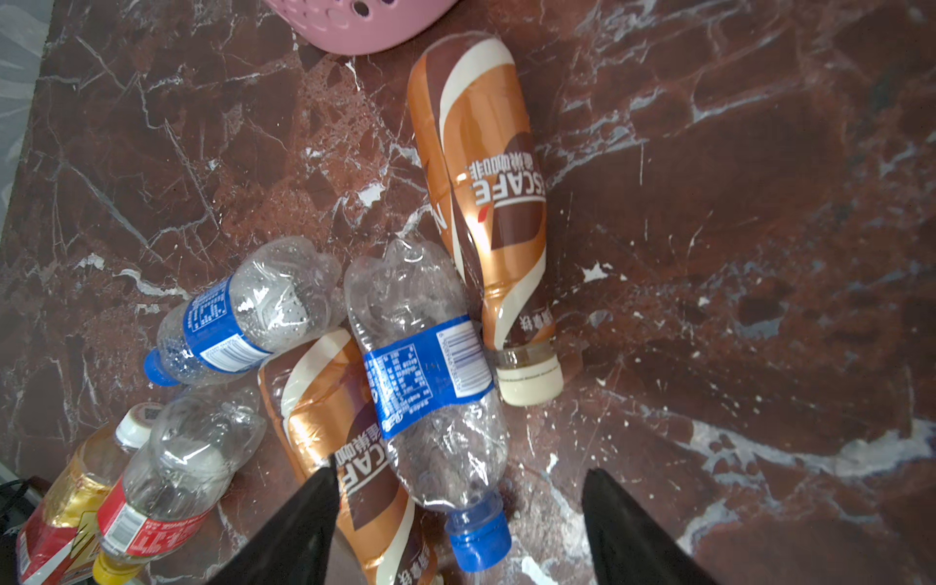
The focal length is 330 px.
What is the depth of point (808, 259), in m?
0.151
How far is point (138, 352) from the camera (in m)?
0.309
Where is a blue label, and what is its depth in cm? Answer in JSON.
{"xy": [219, 344], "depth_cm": 19.6}
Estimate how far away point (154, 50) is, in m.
0.340
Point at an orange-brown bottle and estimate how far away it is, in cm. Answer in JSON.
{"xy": [466, 98], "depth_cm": 14.6}
